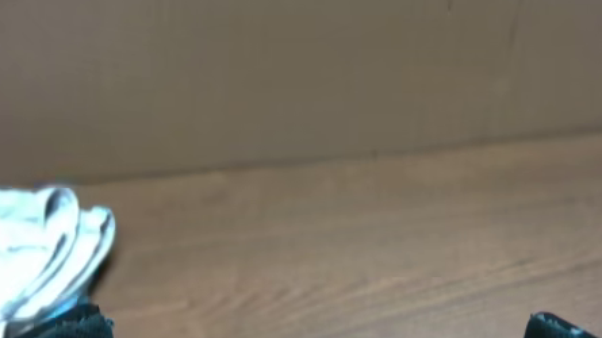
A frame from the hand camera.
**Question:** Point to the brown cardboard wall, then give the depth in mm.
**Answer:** 315,50, 573 mm

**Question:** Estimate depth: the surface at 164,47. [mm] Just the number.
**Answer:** 553

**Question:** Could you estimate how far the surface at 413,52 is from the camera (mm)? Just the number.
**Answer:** 587

